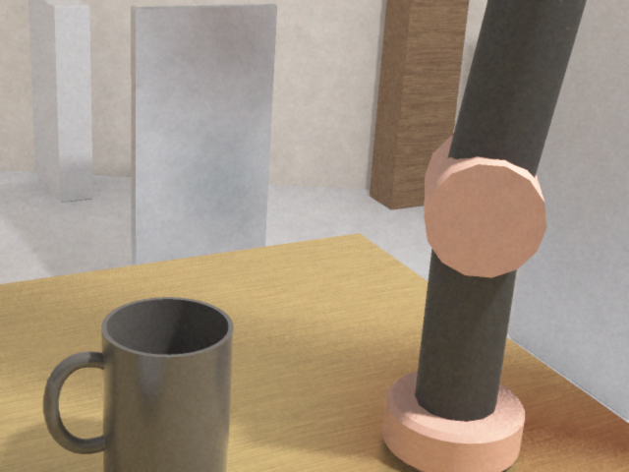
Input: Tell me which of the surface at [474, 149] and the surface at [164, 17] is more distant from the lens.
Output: The surface at [164, 17].
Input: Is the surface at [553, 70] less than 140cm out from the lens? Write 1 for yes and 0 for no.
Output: 1
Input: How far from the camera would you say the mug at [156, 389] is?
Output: 60.6cm.
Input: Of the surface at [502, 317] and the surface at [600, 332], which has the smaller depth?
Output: The surface at [502, 317].
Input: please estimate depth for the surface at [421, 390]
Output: 69.6cm.
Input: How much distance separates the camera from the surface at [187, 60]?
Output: 226.5cm.
